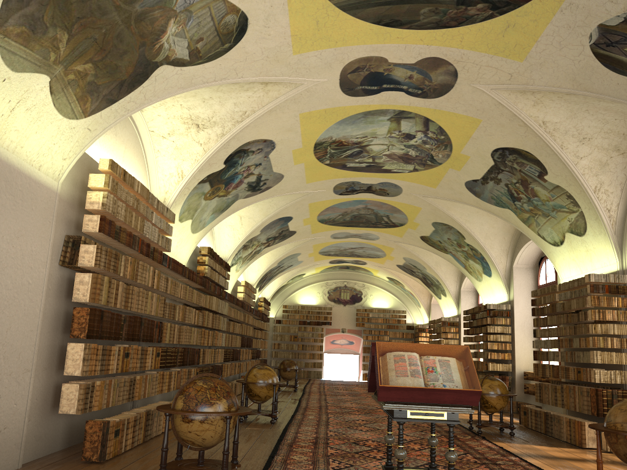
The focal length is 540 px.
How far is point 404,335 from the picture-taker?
36630 mm

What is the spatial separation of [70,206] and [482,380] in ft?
33.8

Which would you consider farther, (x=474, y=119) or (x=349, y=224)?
(x=349, y=224)

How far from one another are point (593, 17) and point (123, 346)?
9.77 meters

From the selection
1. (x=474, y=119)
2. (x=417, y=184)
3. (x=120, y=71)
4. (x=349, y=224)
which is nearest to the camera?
(x=120, y=71)

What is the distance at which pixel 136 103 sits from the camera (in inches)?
357

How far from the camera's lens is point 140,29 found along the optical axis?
7.72 meters

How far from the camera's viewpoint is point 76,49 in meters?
7.17

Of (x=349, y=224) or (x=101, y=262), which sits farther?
(x=349, y=224)

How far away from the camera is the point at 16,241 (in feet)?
24.1

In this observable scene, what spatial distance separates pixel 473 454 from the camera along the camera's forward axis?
10272 mm

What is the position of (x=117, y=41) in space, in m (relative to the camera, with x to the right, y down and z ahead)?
(-2.75, -2.87, 7.62)

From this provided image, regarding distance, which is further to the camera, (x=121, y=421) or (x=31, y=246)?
(x=121, y=421)

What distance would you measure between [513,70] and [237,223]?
12093mm

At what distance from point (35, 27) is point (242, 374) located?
2383 centimetres

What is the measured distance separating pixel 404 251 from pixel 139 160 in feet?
58.6

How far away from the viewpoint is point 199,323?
15779 mm

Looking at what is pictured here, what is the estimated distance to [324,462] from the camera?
29.0 feet

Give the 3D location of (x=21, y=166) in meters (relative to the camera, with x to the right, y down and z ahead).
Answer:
(-3.97, -1.08, 7.38)

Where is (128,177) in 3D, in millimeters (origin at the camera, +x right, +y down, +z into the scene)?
(-3326, -1234, 9750)

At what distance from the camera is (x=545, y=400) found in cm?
1460

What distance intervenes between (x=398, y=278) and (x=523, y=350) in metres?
15.7

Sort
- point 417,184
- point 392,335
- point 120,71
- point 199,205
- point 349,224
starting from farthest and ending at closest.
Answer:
point 392,335 > point 349,224 > point 417,184 > point 199,205 > point 120,71
